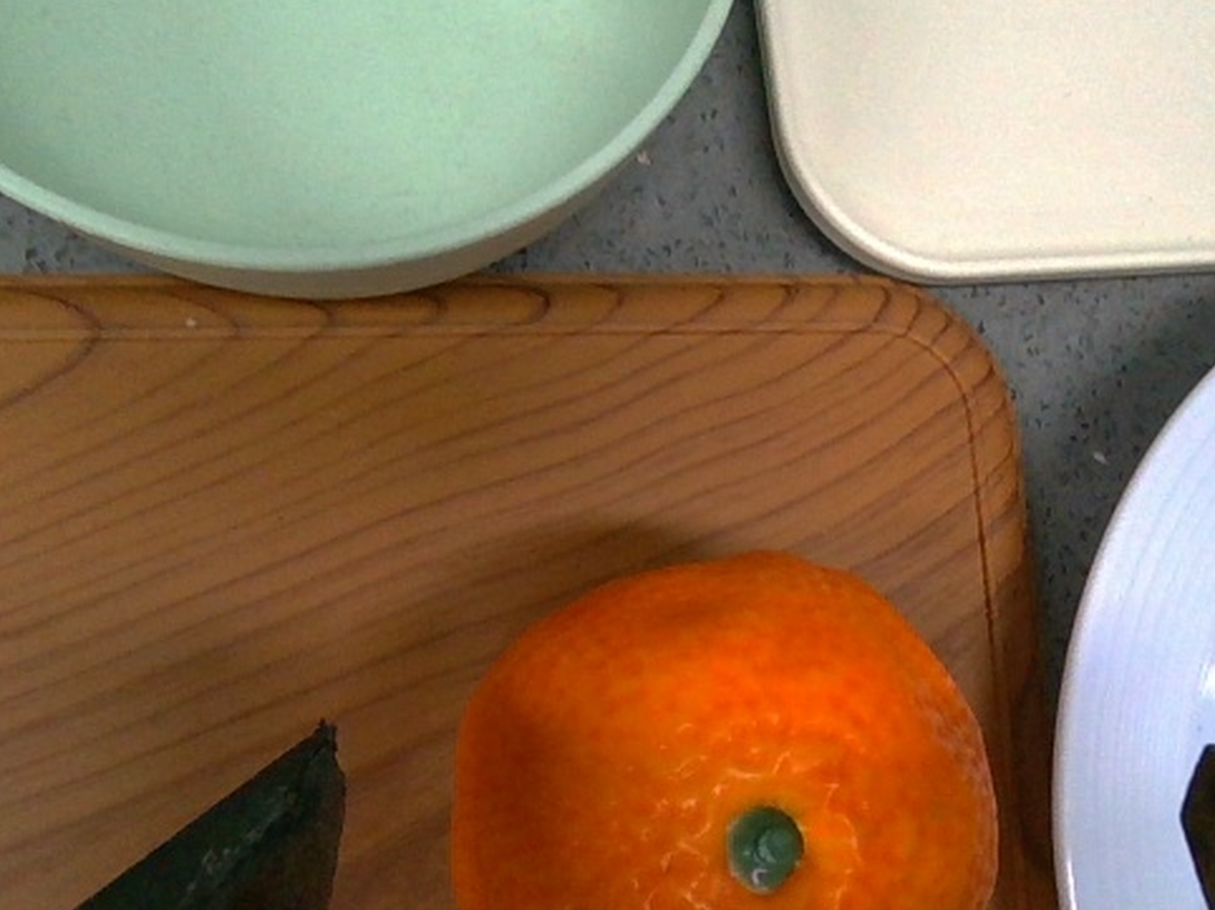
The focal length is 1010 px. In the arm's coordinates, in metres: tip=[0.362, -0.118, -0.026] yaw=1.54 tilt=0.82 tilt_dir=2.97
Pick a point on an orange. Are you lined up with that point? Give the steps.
Orange: pixel (724, 812)
Spot straight below the gripper: (736, 786)
Gap right in the picture ≈ -0.001 m
Gap up in the picture ≈ -0.003 m
Picture right, in the arm's axes = (cos(yaw), sin(yaw)) = (cos(1.54), sin(1.54)) = (0.031, 1.000)
Picture up, in the arm's axes = (-sin(yaw), cos(yaw)) = (-1.000, 0.031)
Move = gap right × picture right + gap up × picture up = -0.001 × (0.031, 1.000) + (-0.003) × (-1.000, 0.031) = (0.003, -0.001) m
New position = tip + move = (0.362, -0.118) + (0.003, -0.001) = (0.365, -0.119) m
Distance to move = √(0.003² + (-0.001)²) = 0.003 m
Lined up (within 0.02 m)? 0.003 < 0.02, so yes
